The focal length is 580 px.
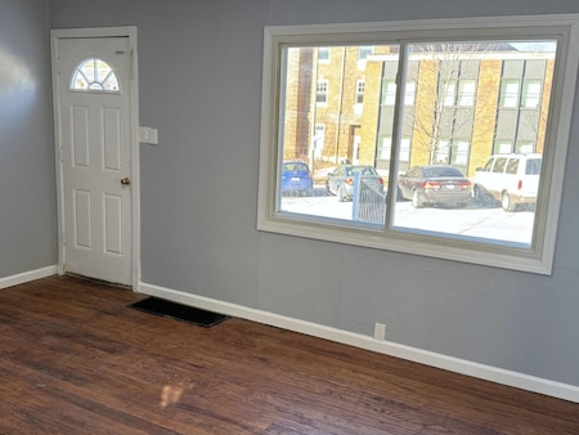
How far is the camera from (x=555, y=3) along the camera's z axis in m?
3.08

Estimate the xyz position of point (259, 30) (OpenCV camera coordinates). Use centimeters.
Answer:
(-21, -126, 392)

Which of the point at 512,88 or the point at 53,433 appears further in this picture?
the point at 512,88

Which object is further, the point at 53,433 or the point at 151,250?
the point at 151,250

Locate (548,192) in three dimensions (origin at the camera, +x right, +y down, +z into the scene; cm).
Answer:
(141, -13, 320)

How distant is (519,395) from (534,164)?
4.31 feet

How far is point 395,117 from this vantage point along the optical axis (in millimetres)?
3591

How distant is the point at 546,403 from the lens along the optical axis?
3.24m

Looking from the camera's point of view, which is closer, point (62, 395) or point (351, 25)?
point (62, 395)

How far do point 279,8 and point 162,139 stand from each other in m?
1.34

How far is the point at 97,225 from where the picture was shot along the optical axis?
4.94 meters

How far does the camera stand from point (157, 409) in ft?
9.65

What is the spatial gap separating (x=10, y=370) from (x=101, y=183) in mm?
1964

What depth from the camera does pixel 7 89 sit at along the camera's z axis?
4.55 metres

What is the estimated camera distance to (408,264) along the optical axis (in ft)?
11.9

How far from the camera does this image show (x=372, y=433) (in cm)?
285

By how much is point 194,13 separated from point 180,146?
3.13ft

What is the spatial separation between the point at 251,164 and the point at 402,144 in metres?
1.08

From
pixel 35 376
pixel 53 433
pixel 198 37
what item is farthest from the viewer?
pixel 198 37

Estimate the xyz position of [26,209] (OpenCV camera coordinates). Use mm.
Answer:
(-2249, -71, 4831)

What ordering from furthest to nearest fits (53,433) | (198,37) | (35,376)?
(198,37) → (35,376) → (53,433)

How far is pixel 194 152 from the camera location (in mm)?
4309

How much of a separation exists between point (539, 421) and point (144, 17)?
3.76 meters
